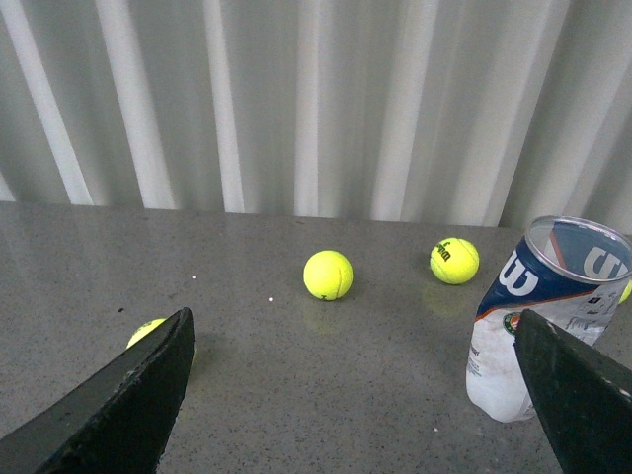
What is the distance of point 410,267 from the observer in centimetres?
62.9

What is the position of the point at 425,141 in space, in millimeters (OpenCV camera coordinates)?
(187, -172, 670)

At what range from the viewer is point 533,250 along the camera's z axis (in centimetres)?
28.9

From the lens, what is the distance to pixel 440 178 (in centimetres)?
71.0

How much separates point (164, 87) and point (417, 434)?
621mm

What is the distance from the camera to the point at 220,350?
459 mm

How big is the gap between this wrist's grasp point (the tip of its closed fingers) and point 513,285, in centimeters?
25.5

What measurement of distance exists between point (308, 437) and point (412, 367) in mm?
146

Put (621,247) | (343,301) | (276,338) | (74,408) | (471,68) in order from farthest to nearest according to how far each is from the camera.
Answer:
(471,68)
(343,301)
(276,338)
(621,247)
(74,408)

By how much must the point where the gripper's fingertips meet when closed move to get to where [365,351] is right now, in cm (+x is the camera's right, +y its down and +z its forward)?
(5.1, 10.7, 36.6)

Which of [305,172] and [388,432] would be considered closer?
[388,432]

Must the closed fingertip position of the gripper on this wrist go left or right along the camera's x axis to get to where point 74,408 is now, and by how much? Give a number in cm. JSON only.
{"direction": "left", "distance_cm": 4.9}

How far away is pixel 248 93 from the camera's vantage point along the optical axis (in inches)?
25.19

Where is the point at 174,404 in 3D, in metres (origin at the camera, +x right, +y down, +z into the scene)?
(-0.032, 0.037, 0.089)

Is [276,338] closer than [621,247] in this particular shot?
No

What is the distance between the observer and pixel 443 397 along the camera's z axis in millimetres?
414

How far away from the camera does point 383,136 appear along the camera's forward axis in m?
0.670

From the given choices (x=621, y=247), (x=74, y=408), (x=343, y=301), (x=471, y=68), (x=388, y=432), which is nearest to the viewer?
(x=74, y=408)

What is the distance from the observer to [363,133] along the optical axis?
677 millimetres

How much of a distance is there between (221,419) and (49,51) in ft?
2.022

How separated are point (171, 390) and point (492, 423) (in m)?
0.396

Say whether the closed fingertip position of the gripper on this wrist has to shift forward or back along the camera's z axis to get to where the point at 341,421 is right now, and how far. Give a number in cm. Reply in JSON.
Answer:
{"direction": "forward", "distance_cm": 28.5}

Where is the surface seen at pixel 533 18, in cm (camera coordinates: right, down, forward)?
(31.5, -32.4, 56.4)

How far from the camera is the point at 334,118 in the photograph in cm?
65.3

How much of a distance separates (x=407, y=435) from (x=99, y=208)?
26.66 inches

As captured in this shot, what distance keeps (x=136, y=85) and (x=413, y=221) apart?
53.7 centimetres

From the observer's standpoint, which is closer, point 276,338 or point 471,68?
point 276,338
